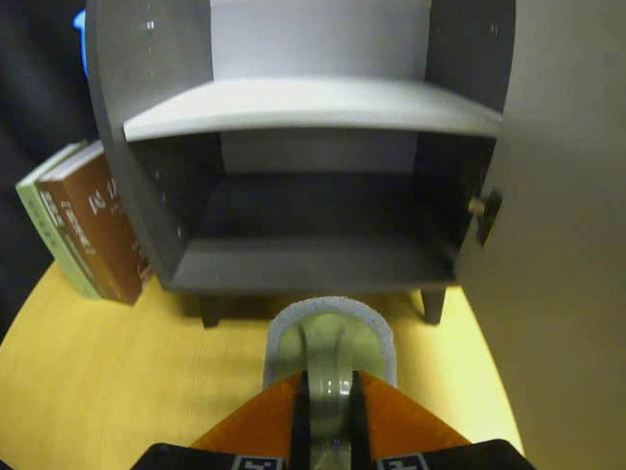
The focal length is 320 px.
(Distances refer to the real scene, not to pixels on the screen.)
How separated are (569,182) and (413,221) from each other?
0.294 meters

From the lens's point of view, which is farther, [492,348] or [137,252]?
[137,252]

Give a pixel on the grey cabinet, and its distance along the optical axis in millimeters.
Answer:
(306, 265), 374 millimeters

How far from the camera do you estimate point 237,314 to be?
45.2 centimetres

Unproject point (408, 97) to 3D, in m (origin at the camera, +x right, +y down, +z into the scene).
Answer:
(0.092, -0.158, 0.280)

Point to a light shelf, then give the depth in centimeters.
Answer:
(313,108), 22.3 centimeters

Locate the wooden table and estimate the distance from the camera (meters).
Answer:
[111, 386], 0.336 meters

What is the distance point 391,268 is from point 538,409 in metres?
0.243

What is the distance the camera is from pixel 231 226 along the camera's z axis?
0.442 meters

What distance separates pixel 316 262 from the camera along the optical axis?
14.90 inches

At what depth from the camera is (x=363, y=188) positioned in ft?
1.713

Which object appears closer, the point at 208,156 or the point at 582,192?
the point at 582,192

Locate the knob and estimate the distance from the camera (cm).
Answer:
[477, 207], 26.7 cm

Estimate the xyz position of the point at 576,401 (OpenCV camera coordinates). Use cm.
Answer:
(16.7, 12.2, 12.2)

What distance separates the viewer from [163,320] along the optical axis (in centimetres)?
44.0

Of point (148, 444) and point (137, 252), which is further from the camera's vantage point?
point (137, 252)

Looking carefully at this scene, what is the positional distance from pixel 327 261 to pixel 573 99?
0.317 metres

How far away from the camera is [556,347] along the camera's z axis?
157 millimetres

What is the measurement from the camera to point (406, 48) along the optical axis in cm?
40.8

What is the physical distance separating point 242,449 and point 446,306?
0.439m

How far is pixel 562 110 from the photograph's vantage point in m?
0.142
